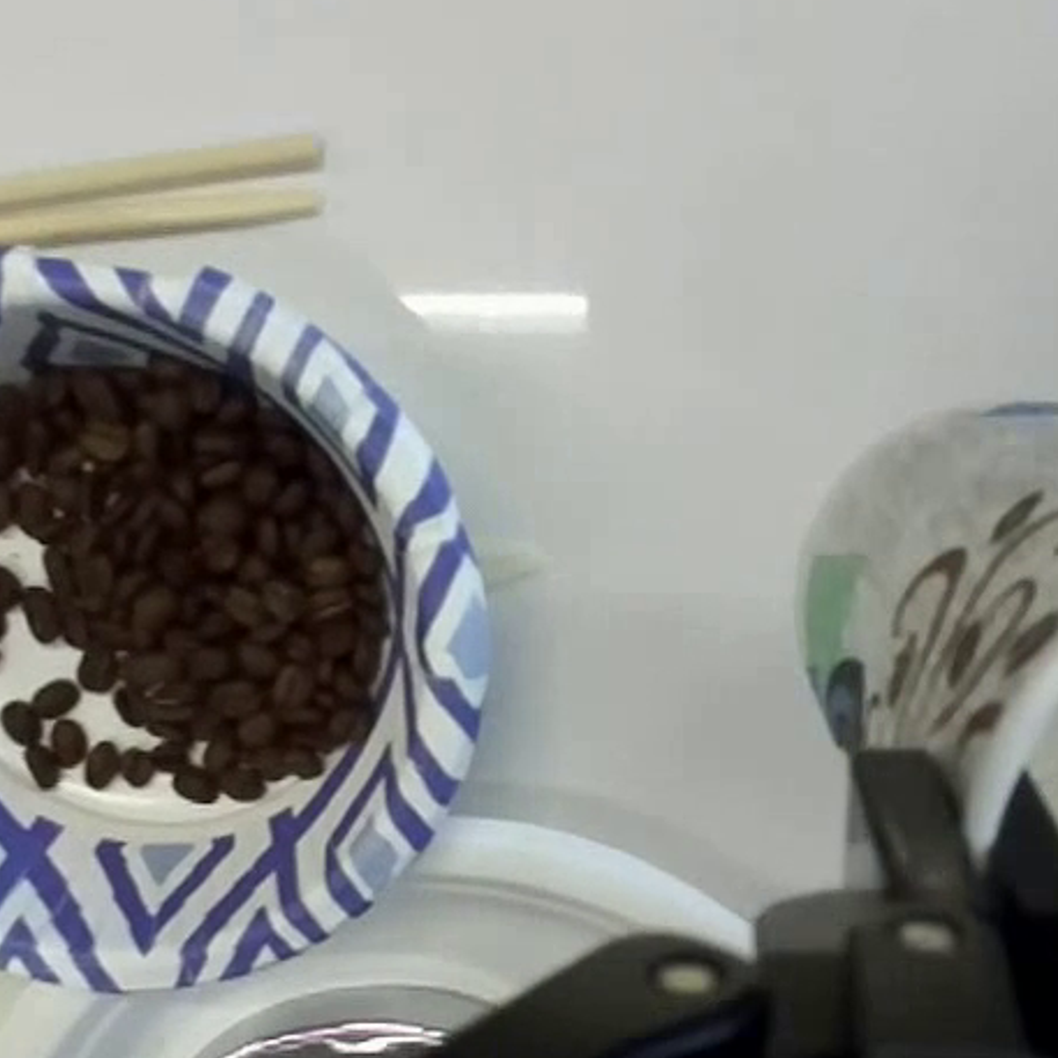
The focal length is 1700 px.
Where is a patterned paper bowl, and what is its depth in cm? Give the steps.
Pixel: (119, 890)
Edge pixels: (56, 980), (130, 271)
Span in pixels = sqrt((130 - 56)^2 + (980 - 271)^2) = 713 px
Real span ≈ 14.2 cm
Depth = focal length * real span / span in pixels = 1700 * 14.2 / 713 = 33.9 cm
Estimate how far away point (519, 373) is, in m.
0.346
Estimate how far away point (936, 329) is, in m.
0.340
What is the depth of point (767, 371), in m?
0.344
